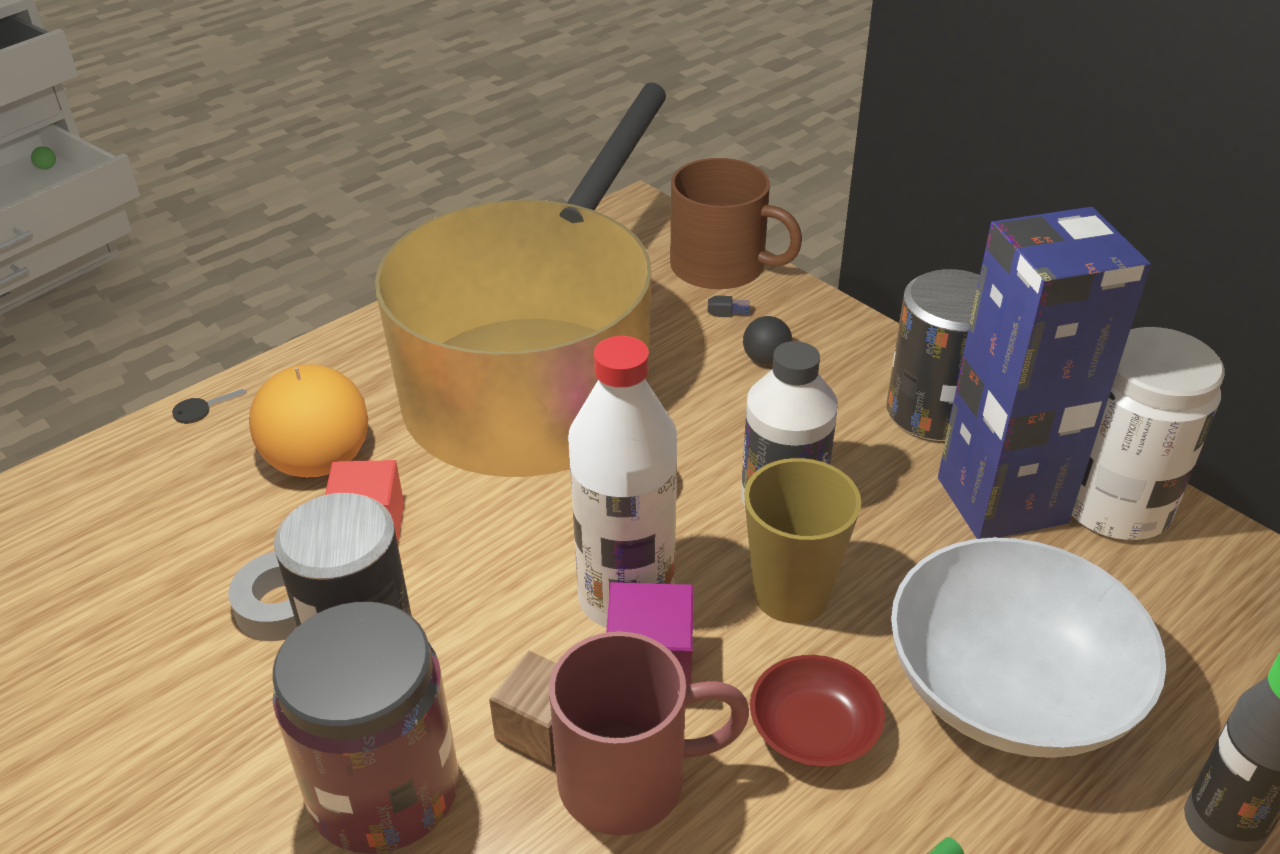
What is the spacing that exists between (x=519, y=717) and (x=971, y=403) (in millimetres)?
361

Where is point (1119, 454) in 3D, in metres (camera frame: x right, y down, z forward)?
(0.311, 0.018, 0.792)

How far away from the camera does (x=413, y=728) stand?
2.005 feet

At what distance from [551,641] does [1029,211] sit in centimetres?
80.5

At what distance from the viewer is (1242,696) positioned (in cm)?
62.4

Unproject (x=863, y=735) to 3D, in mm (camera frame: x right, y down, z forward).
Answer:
(130, 179, 711)

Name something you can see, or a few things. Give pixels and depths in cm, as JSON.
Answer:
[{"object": "pot", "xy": [514, 304], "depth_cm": 102.2}, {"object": "bottle", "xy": [622, 479], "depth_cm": 69.5}]

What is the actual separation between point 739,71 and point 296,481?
2.289 m

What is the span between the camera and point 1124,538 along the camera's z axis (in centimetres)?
83.2

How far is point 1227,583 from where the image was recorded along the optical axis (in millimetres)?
809

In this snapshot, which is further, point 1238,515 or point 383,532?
point 1238,515

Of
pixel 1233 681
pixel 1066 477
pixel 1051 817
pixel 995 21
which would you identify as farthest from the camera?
pixel 995 21

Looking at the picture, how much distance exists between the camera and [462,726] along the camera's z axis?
2.389ft

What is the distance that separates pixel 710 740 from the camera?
2.257 feet

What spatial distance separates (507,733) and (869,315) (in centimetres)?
50.8

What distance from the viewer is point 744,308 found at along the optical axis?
40.60 inches

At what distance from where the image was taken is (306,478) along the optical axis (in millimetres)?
892

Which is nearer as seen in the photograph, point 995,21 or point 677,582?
point 677,582
